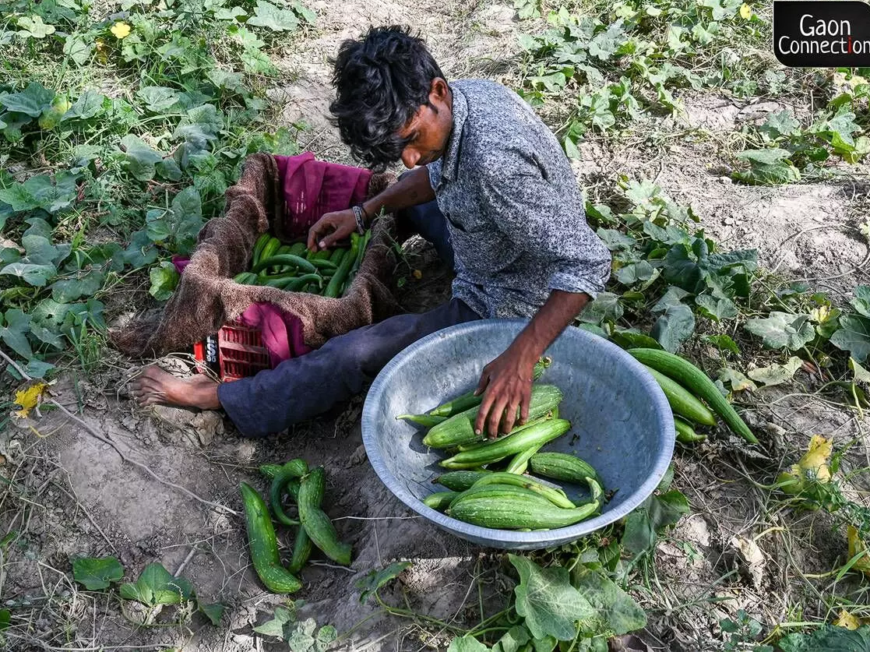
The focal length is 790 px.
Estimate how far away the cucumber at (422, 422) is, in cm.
271.5
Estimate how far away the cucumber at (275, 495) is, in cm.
302.5
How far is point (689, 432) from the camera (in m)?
2.80
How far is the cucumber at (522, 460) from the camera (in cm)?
255.9
